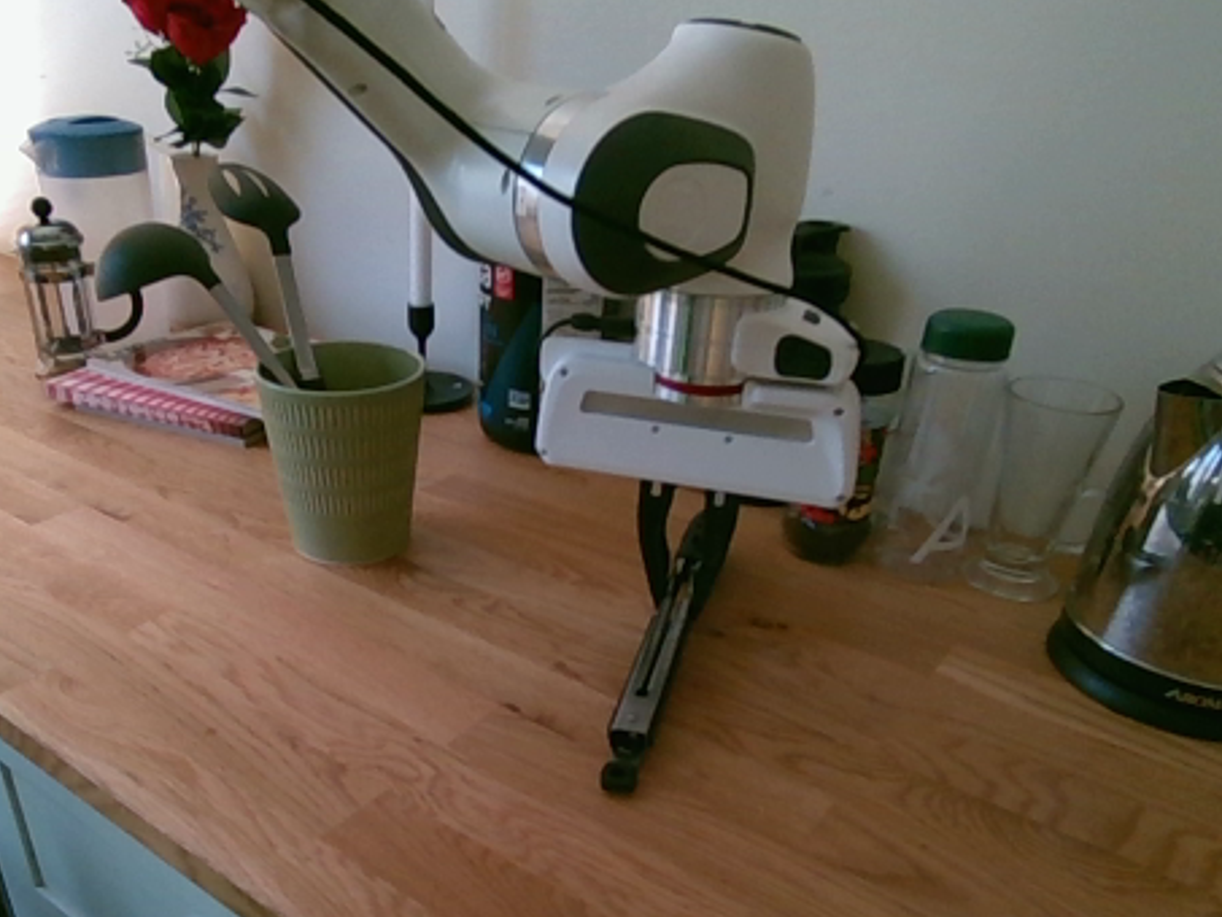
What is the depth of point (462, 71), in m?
0.553
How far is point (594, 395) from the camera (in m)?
0.656
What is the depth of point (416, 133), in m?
0.552
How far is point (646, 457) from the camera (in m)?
0.660
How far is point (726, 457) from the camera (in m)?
0.641
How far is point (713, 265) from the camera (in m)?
0.543
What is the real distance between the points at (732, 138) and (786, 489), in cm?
20.8
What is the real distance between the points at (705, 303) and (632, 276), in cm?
7.9
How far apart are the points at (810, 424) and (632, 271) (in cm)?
16.6
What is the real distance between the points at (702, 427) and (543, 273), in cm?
14.7
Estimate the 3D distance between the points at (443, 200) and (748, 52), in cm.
17.0
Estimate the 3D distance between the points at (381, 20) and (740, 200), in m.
0.194
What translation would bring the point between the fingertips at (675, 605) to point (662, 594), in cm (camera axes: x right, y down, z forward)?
-1.0, -0.7, -0.6
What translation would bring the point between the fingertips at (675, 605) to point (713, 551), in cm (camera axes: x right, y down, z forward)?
1.7, -3.4, -4.0
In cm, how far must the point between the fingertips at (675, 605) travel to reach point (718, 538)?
6.5
